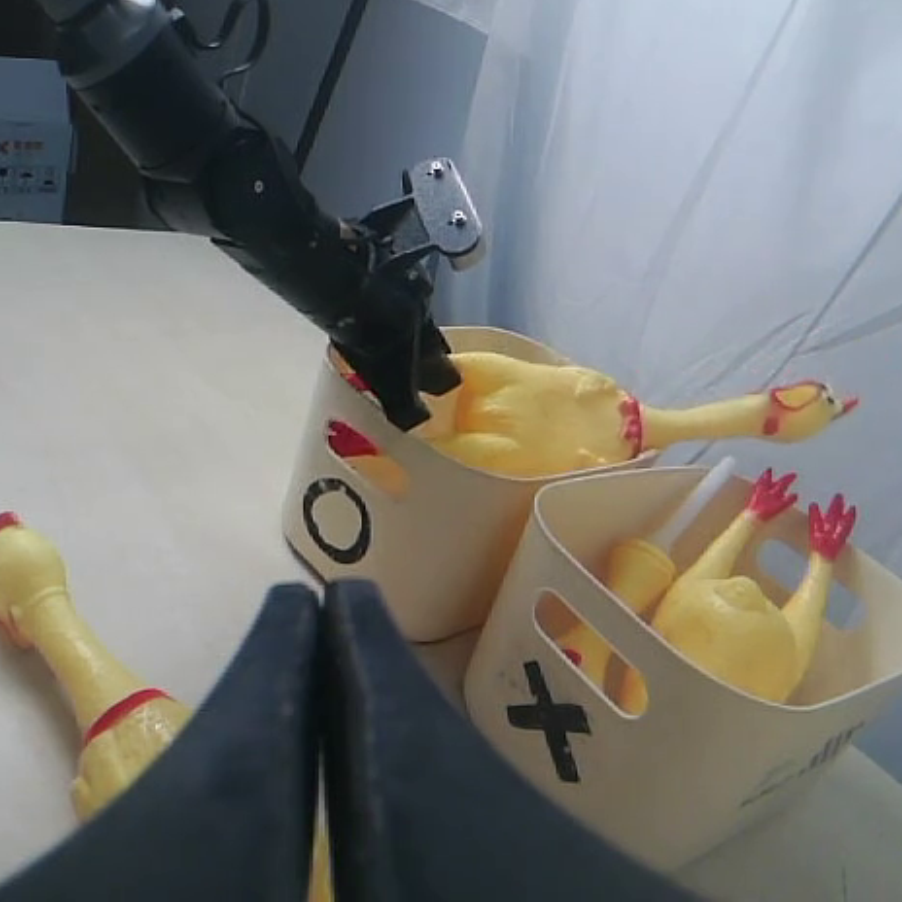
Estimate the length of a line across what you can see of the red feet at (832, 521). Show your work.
Real size ≈ 4.3 cm
Edge pixels: (832, 498), (832, 560)
Apparent size = 560 - 498 = 62 px
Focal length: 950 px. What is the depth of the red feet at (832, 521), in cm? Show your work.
Distance = focal length * real size / apparent size = 950 * 4.3 / 62 = 65.9 cm
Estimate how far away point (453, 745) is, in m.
0.08
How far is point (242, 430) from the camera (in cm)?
79.6
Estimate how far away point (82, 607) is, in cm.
56.3
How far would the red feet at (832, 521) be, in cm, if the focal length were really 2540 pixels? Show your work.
Distance = focal length * real size / apparent size = 2540 * 4.3 / 62 = 176.2 cm
